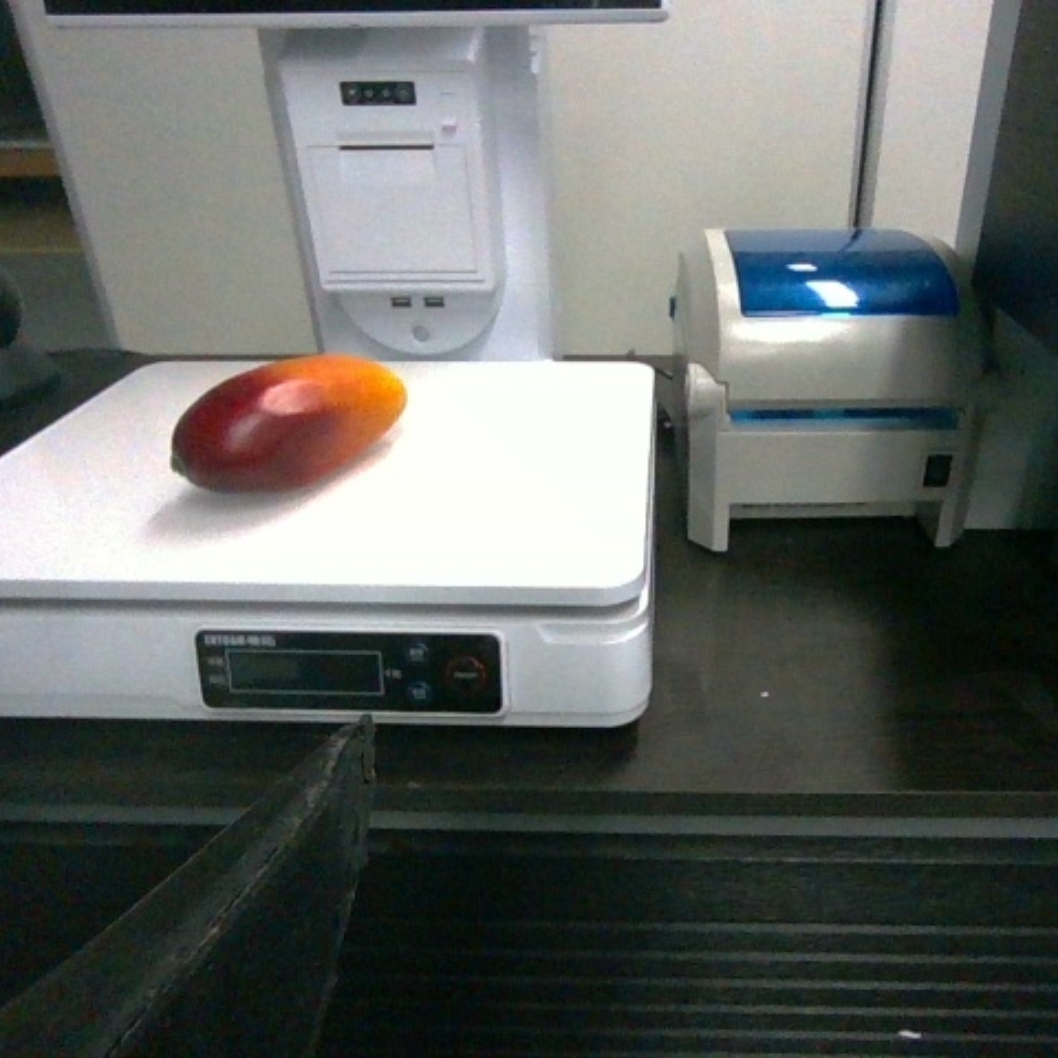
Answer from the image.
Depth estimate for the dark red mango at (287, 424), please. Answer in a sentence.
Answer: I'd estimate 40.8 cm.
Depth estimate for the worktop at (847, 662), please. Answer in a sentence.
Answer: I'd estimate 46.4 cm.
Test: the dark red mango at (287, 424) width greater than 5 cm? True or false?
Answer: True
